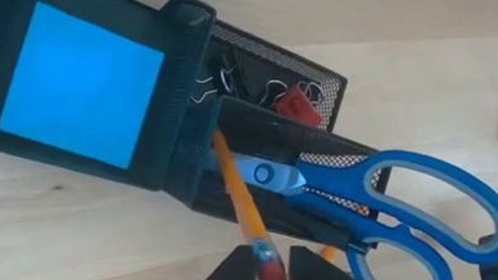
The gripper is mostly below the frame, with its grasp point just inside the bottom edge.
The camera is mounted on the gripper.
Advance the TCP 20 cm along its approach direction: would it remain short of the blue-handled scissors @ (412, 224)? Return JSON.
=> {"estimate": false}
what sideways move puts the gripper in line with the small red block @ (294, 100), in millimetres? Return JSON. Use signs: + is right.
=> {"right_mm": 36}
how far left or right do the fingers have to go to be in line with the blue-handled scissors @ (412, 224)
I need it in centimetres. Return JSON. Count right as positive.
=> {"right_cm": 7.4}
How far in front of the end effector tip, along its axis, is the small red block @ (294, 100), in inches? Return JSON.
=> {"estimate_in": 7.6}
